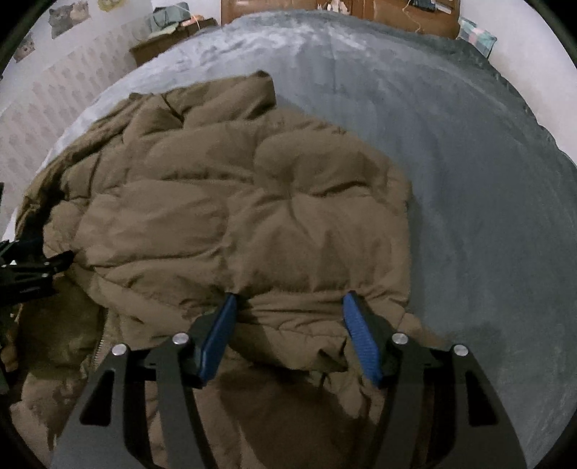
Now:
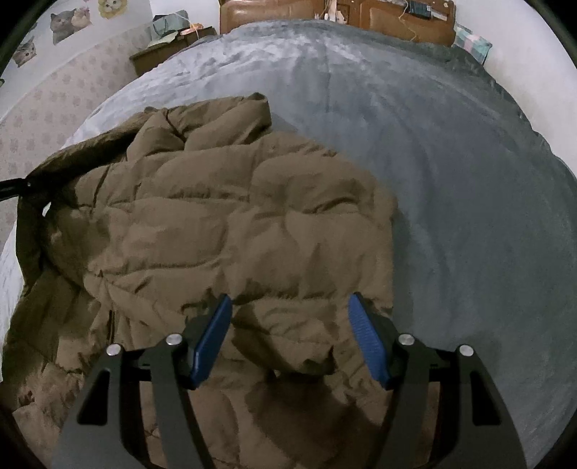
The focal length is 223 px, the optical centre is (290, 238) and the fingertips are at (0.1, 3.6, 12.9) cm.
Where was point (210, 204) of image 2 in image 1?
[207, 186]
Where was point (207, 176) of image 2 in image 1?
[204, 154]
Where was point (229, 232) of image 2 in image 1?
[229, 217]
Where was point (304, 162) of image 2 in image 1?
[312, 139]
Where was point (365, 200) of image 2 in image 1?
[378, 183]
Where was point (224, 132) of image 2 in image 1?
[225, 110]
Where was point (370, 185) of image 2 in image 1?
[383, 165]
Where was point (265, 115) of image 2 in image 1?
[270, 93]
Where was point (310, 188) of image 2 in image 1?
[319, 169]
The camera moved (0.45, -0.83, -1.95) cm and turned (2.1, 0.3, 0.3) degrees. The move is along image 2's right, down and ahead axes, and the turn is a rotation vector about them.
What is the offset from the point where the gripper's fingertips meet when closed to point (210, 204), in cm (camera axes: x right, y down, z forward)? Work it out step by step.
In image 1: (207, 186)
Lens distortion: too large to triangulate
Depth ≈ 13.8 cm
Right of the camera ≈ -5.3 cm
Down from the camera ≈ -2.2 cm
From the fingertips = (right, down, depth) − fingertips = (-5.3, -2.2, 13.8) − (0.1, 3.6, 12.9) = (-5.4, -5.8, 0.9) cm
Between the fingers? no
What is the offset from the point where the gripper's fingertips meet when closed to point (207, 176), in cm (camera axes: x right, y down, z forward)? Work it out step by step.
In image 1: (204, 154)
Lens distortion: too large to triangulate
Depth ≈ 14.4 cm
Right of the camera ≈ -5.9 cm
Down from the camera ≈ -4.4 cm
From the fingertips = (right, down, depth) − fingertips = (-5.9, -4.4, 14.4) − (0.1, 3.6, 12.9) = (-6.0, -8.0, 1.5) cm
Between the fingers? no
